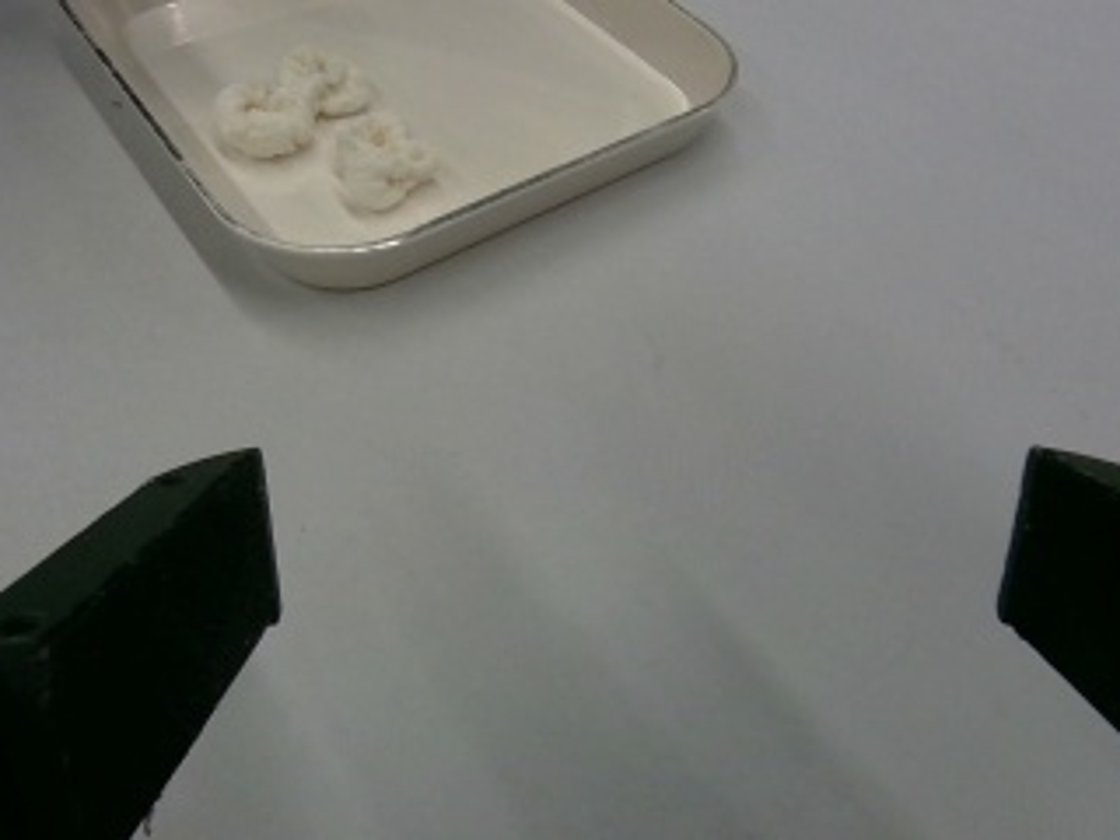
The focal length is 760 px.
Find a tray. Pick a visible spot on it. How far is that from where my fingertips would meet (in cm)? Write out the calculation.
Where the fingertips would meet: pixel (624, 478), depth: about 11.2 cm
Tray: pixel (554, 92), depth: about 22.4 cm
Forward = object depth - fingertip depth = 22.4 - 11.2 = 11.2 cm
Right of the fingertips: about -1.2 cm
Down from the fingertips: about -10.6 cm
Straight-line distance = sqrt(forward^2 + right^2 + down^2) = sqrt(11.2^2 + (-1.2)^2 + (-10.6)^2) = 15.5 cm
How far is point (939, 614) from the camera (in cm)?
14.5
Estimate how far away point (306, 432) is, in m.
0.153
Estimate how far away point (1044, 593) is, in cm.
8.3
